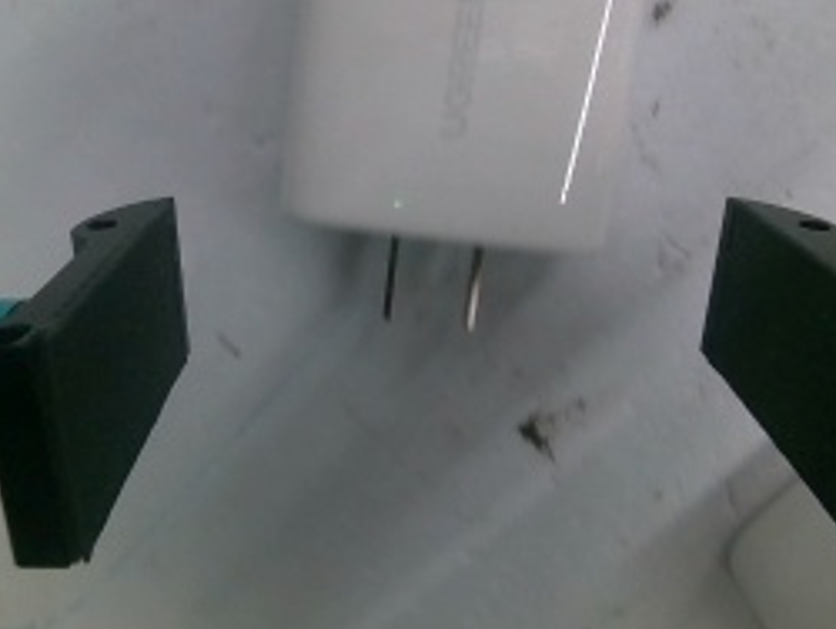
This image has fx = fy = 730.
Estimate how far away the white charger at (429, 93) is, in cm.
9.6
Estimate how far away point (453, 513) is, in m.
0.135
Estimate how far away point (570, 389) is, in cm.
13.0
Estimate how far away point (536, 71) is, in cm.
9.4
